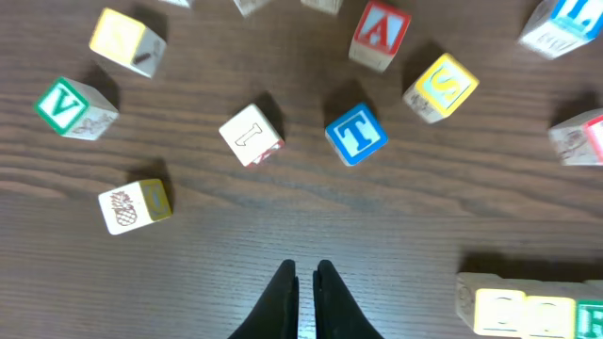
If the camera stays put, does the yellow block at [116, 39] need to go right or left to end up horizontally centred?
Right
Imagine someone sliding the red-edged block at [383, 24] over to the pineapple block at [135, 205]. Right or left, in the image?
Left
To put the yellow block at [116, 39] at the pineapple block at [135, 205], which way in the frame must it move? Answer with up or down.
Down
